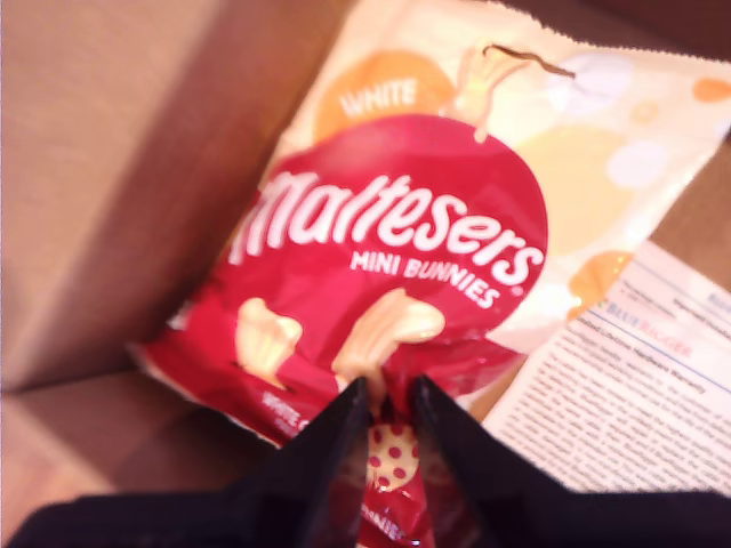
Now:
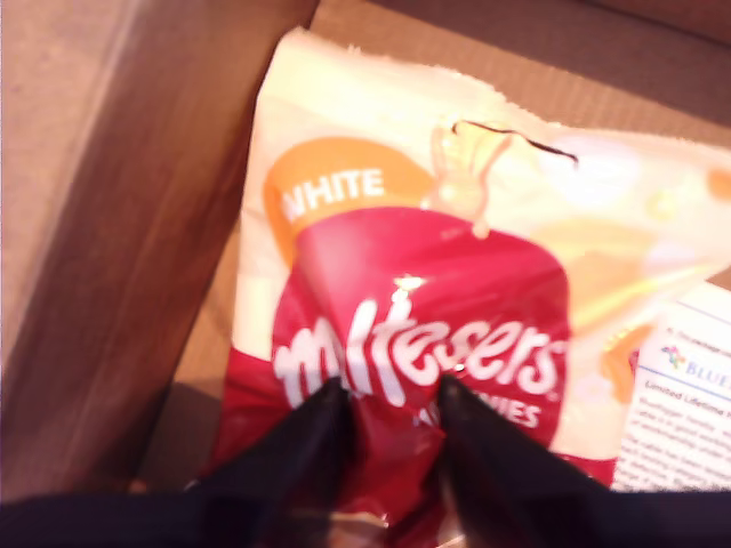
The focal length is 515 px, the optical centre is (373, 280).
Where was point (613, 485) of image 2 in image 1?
[532, 393]
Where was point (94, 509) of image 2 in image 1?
on the gripper
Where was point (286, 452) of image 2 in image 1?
on the gripper
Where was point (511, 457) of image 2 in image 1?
on the gripper
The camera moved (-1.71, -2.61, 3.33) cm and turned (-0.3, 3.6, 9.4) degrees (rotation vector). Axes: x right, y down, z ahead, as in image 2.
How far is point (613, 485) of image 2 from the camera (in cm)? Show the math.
In image 1: (532, 393)
Lens distortion: small
Corrected for the turn = (532, 393) rotated by (0.3, -3.6, -9.4) degrees = (513, 364)
Disparity in y = 364 - 485 = -121 px
Pixels from centre = 364 - 280 = 84 px
Depth = (focal length * move down - pixels from centre * move ahead) / disparity = (515 * (-2.61) - 84 * 3.33) / (-121) = (-1344.15 - 279.72) / (-121) = -1623.87 / (-121) = 13.4 cm
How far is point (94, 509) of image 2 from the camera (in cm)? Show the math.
In image 1: it moves with the camera, so can't triangulate
Estimated depth: about 5.6 cm
